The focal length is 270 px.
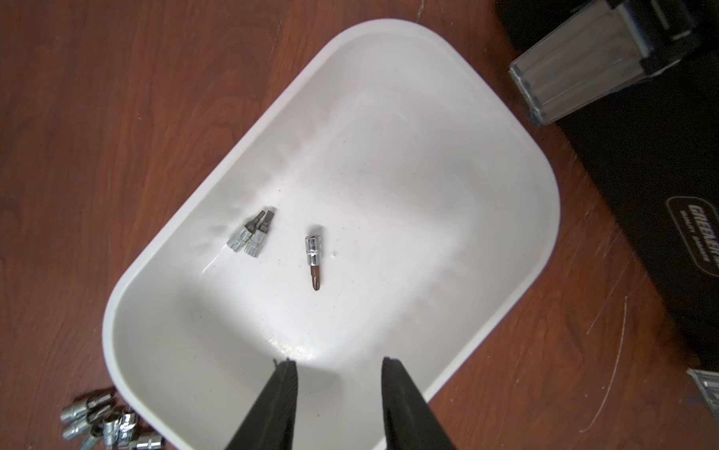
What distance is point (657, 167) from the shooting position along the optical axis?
6.90 inches

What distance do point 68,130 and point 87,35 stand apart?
6.3cm

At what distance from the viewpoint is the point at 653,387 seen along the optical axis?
0.251 m

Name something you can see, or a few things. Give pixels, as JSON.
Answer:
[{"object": "logo", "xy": [711, 242]}]

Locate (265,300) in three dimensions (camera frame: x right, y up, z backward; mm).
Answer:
(-72, -54, -200)

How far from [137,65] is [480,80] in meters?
0.228

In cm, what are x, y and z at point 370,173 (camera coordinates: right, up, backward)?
(0.8, 3.7, -20.5)

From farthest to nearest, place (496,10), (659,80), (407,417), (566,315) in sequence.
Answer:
(566,315), (496,10), (659,80), (407,417)

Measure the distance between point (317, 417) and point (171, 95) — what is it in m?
0.239

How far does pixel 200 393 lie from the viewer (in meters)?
0.161

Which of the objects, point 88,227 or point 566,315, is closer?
point 88,227

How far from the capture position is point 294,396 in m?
0.078

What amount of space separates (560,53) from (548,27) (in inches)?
0.98

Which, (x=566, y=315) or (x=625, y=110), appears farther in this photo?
(x=566, y=315)

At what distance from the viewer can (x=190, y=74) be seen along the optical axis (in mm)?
186

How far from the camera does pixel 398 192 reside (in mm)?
209

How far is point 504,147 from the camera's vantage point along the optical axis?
0.165 metres

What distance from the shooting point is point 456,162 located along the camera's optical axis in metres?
0.206
